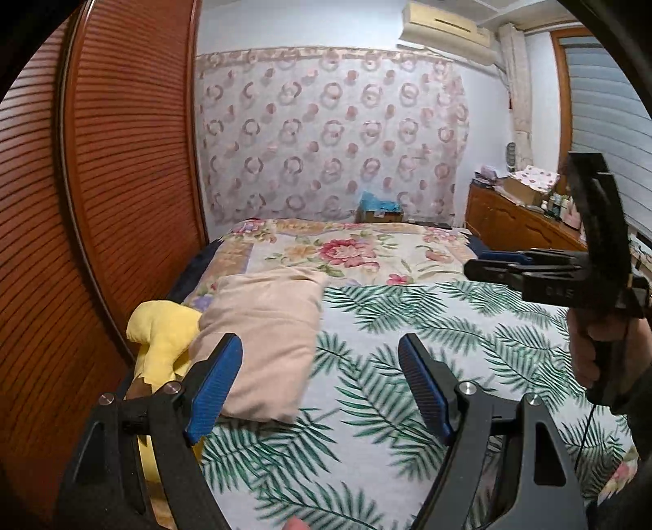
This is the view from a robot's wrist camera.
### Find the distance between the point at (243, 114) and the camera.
approx. 161.2 cm

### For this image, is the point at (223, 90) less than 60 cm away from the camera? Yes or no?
no

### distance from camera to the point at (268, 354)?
approx. 23.6 cm

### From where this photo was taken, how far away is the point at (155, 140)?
approx. 67.0 cm

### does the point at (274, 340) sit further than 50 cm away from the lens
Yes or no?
no

